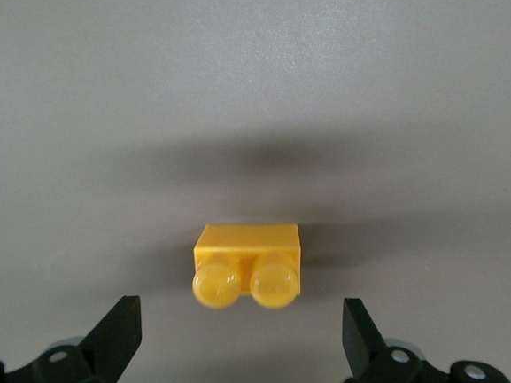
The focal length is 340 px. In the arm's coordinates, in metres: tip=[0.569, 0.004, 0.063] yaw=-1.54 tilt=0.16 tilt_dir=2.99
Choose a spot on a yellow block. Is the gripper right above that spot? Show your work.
Yellow block: at (241, 260)
Going straight down, the gripper lands at: (247, 276)
Error right in the picture: about -0.004 m
Error up in the picture: about 0.004 m
Picture right, in the arm's axes = (cos(yaw), sin(yaw)) = (cos(-1.54), sin(-1.54)) = (0.031, -1.000)
Picture up, in the arm's axes = (-sin(yaw), cos(yaw)) = (1.000, 0.031)
Move = error right * picture right + error up * picture up = -0.004 * (0.031, -1.000) + 0.004 * (1.000, 0.031) = (0.004, 0.004) m
Target = tip + move = (0.569, 0.004) + (0.004, 0.004) = (0.573, 0.008) m
Distance to move = sqrt(0.004^2 + 0.004^2) = 0.006 m
Lined up (within 0.02 m)? 0.006 < 0.02, so yes
